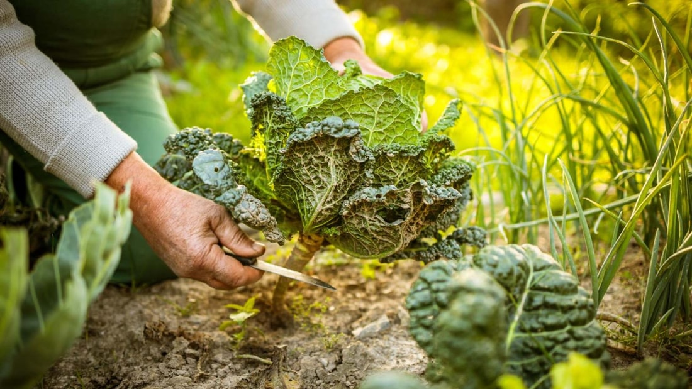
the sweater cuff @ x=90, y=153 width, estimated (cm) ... 8.3
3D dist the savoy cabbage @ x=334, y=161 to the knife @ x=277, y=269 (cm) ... 14.9
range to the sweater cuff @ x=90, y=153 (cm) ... 75.9
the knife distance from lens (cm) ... 77.1
